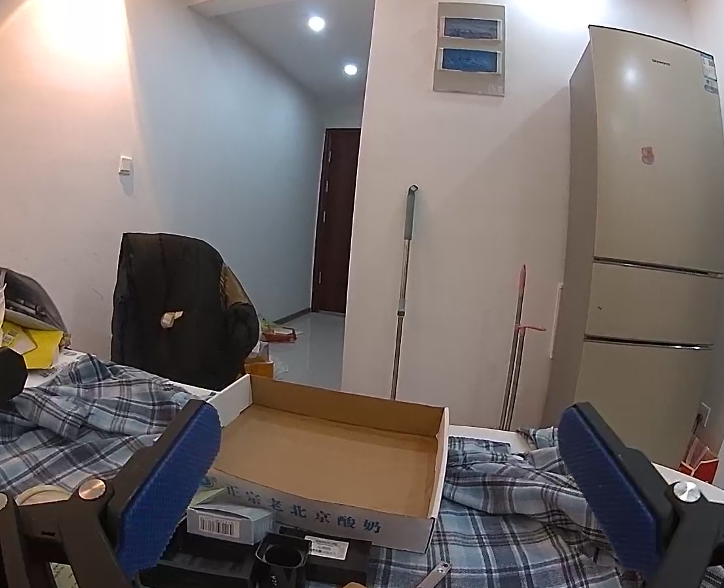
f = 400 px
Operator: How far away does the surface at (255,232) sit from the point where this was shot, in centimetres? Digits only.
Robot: 340.7
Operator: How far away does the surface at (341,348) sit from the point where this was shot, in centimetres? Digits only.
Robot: 336.1
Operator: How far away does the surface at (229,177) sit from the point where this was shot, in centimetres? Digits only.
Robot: 291.6
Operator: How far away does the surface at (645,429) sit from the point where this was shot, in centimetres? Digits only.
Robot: 109.5
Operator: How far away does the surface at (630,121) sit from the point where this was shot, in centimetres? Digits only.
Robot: 100.1
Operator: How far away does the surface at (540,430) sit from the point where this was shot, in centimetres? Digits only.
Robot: 43.4
